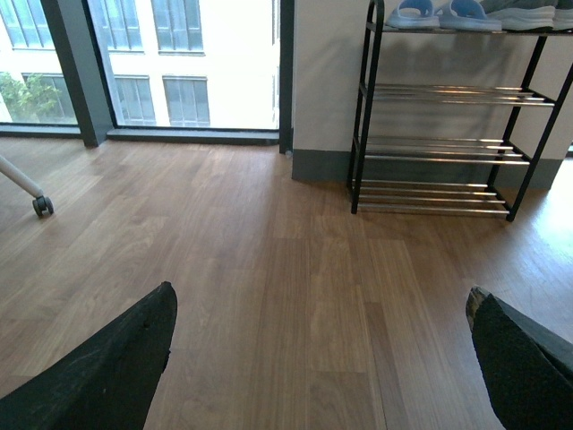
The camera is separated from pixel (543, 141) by 98.9 cm.
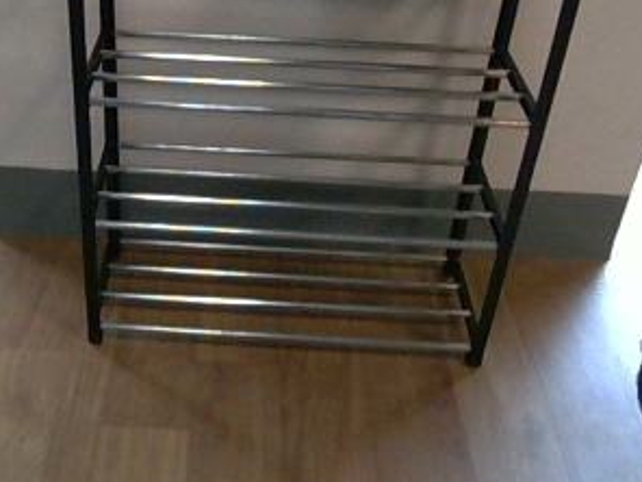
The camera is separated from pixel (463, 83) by 108.9 cm.
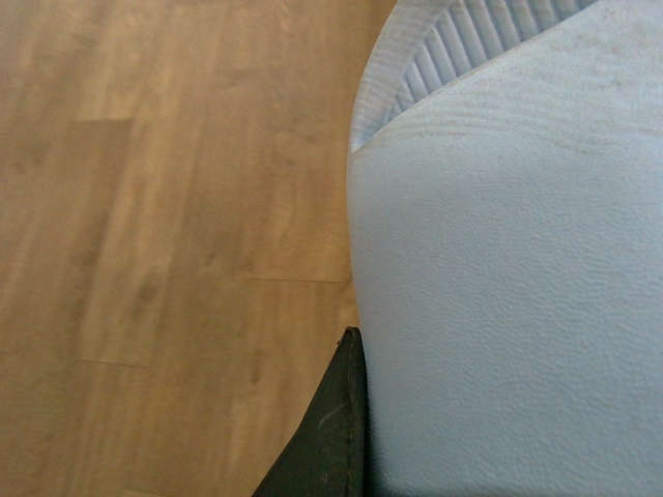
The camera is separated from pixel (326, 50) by 55.9 cm.
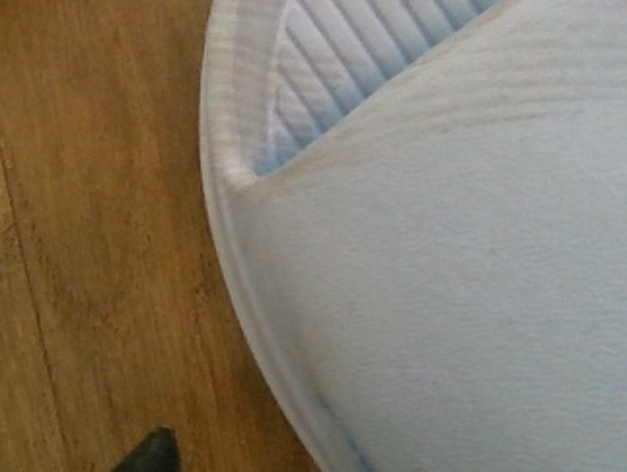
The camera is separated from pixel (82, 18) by 15.0 cm.
